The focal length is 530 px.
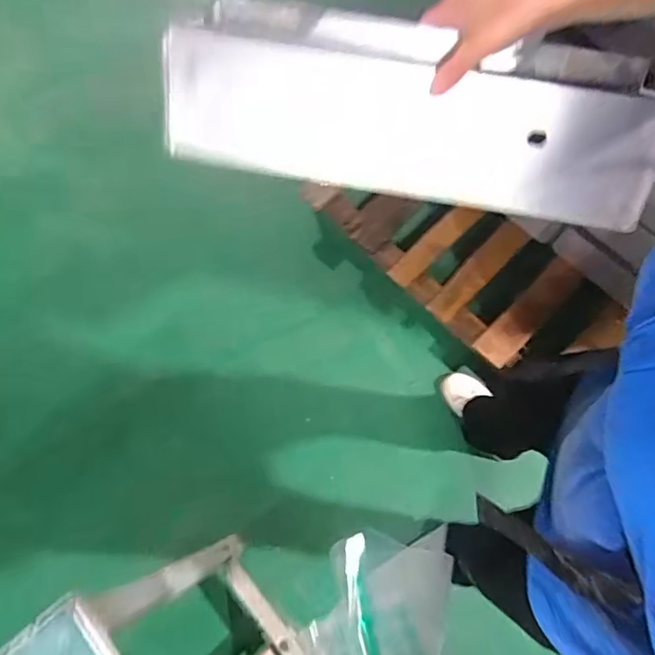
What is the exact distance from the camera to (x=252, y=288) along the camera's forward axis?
4.643ft

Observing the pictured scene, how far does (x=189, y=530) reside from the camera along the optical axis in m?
1.192

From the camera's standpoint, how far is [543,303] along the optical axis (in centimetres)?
122.8

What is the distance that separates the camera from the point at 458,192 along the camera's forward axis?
49.8cm

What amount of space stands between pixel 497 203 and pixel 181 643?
1.149m

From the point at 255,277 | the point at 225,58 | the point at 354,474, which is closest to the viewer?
the point at 225,58

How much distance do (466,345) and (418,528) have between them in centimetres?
43.7

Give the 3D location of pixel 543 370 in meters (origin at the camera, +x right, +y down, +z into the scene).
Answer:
(0.492, 0.098, 1.226)

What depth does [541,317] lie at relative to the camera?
121.8 cm

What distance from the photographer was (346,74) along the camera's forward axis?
475mm

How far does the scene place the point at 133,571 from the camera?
1212mm

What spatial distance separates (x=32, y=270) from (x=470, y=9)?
119.7 cm

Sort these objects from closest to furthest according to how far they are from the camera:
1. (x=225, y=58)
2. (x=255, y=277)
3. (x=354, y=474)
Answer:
(x=225, y=58) < (x=354, y=474) < (x=255, y=277)

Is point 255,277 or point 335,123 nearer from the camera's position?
point 335,123

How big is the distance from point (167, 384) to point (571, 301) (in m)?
0.973

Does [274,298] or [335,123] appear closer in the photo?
[335,123]

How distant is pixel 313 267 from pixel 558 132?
0.989 m

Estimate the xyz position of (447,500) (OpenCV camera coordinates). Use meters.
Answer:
(0.273, 0.395, 1.229)

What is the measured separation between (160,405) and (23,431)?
0.381m

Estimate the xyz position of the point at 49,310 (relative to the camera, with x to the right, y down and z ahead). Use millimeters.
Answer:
(-699, -43, 1328)

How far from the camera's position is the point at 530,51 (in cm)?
45.2

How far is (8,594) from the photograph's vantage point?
127.3cm

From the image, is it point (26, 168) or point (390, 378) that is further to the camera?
point (26, 168)
